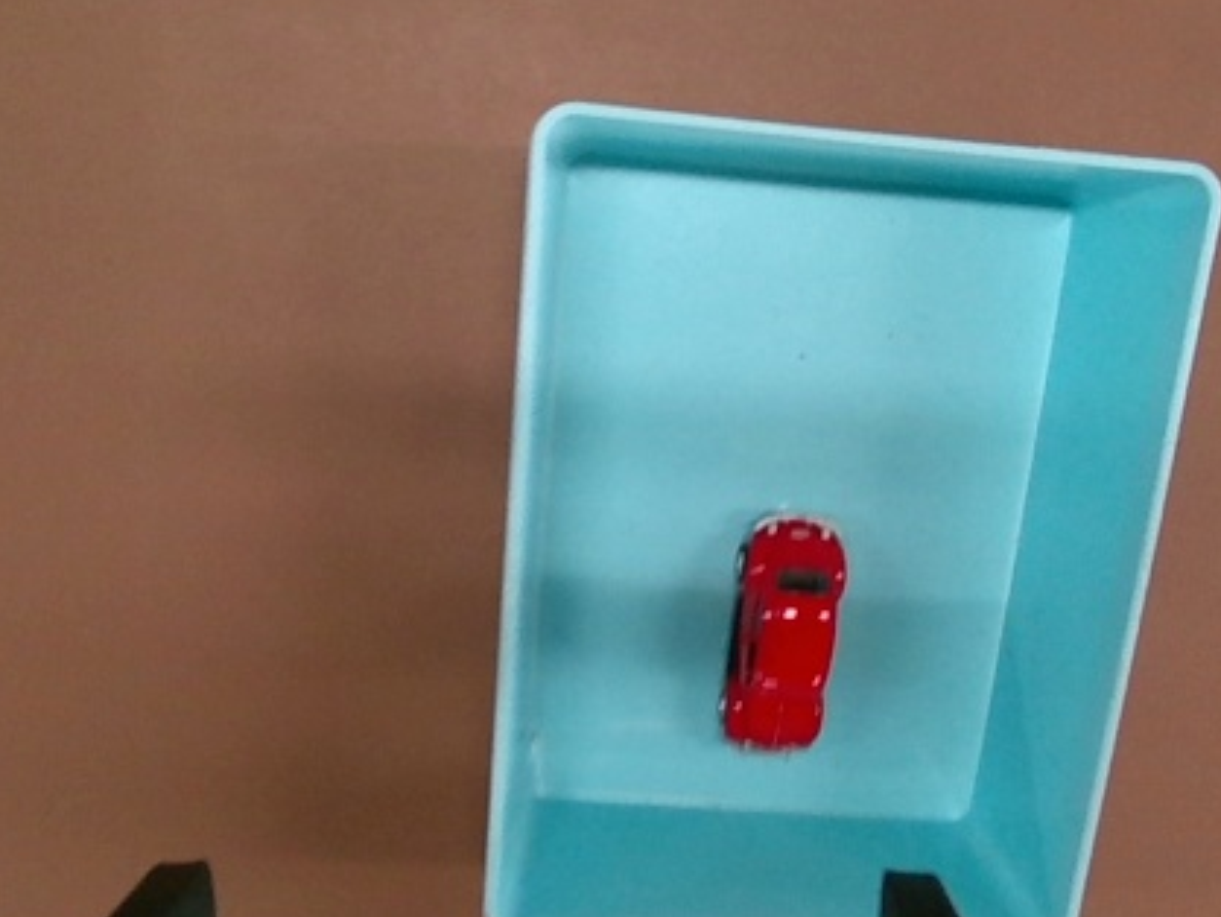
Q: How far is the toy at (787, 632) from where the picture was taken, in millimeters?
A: approximately 463 mm
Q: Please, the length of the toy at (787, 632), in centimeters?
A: approximately 9.9 cm
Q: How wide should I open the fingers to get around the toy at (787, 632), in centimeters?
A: approximately 4.3 cm
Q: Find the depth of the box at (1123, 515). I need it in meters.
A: approximately 0.438 m
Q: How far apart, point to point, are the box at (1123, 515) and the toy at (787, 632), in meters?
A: approximately 0.139 m
